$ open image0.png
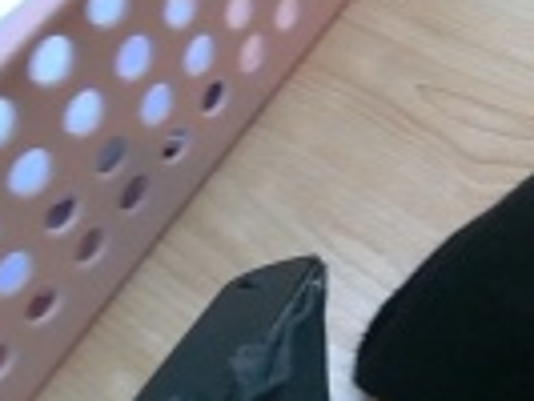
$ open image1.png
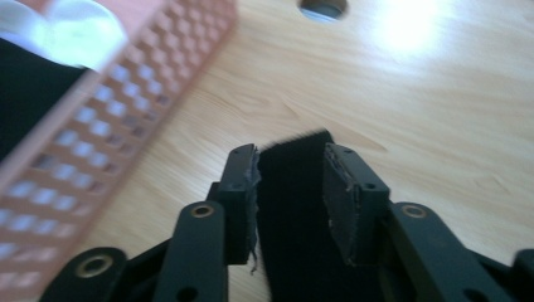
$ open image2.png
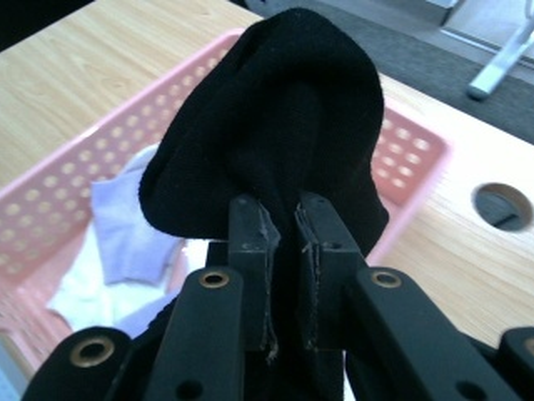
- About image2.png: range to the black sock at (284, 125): 10 cm.
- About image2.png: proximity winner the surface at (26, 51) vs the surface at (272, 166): The surface at (272, 166).
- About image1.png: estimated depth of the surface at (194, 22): 20 cm.
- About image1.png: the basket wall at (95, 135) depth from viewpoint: 16 cm.
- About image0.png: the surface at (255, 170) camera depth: 23 cm.
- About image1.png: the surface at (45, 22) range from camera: 26 cm.
